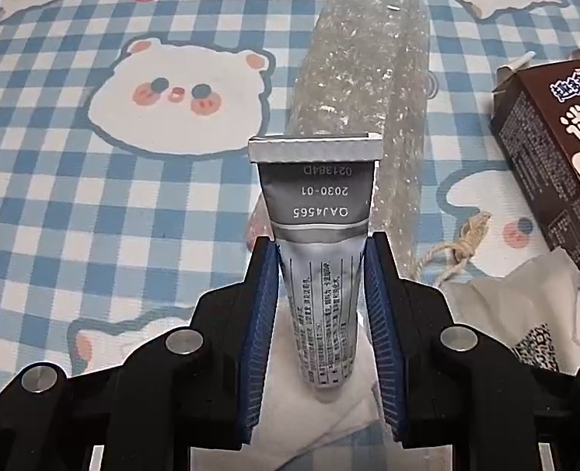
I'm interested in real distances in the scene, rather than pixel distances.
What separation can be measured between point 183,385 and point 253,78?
20.6 centimetres

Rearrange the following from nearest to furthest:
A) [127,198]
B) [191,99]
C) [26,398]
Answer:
[26,398]
[127,198]
[191,99]

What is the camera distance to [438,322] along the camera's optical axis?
0.09m

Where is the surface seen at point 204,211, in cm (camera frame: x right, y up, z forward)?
(-4.0, 1.1, 21.9)

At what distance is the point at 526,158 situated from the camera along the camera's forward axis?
0.671 ft

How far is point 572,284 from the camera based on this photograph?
0.16m

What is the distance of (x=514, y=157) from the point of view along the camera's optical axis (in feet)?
0.71

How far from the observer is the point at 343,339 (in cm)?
13.8

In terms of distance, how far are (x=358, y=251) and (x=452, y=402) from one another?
0.180 feet

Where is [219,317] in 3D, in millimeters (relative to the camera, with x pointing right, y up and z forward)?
(-13, -16, 90)

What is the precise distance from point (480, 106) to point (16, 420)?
250mm

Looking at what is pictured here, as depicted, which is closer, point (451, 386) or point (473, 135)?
point (451, 386)

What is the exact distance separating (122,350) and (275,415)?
70mm

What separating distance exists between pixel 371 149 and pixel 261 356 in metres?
0.05

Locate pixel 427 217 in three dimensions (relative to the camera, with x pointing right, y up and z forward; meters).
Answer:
(0.063, 0.007, 0.216)

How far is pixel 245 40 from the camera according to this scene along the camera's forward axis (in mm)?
260

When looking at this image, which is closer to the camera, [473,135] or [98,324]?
[98,324]

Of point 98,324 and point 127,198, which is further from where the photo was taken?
point 127,198

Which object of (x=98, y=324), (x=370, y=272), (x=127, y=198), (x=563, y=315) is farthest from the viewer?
(x=127, y=198)

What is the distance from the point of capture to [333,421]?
0.18 meters

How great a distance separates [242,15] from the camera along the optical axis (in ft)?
0.88

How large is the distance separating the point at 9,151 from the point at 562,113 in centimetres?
28.3

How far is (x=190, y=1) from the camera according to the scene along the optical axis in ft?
0.90
